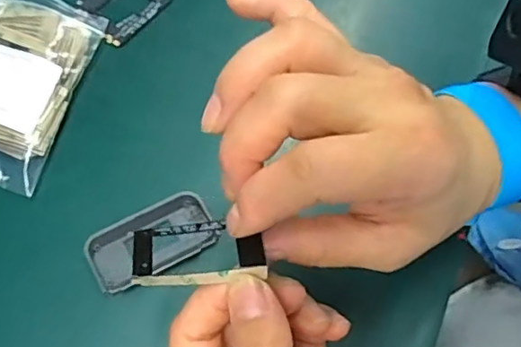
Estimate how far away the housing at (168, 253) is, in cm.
33.2
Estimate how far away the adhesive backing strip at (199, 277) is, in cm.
21.6
